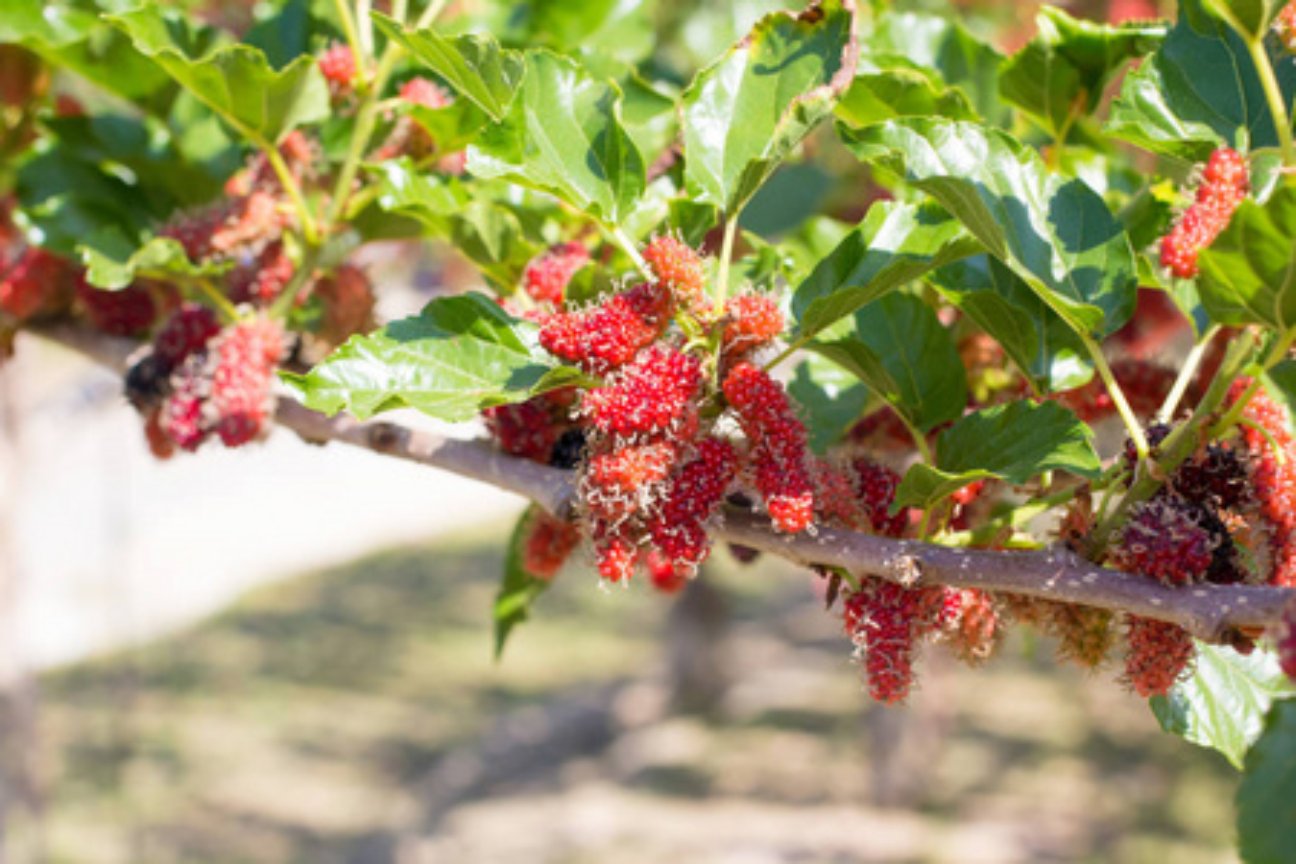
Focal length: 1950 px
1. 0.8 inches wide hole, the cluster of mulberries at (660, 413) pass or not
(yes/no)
no
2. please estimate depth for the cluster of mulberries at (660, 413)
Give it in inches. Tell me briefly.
Close to 11.5 inches.
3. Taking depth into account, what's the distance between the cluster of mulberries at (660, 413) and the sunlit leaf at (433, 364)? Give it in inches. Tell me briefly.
Looks like 1.5 inches.
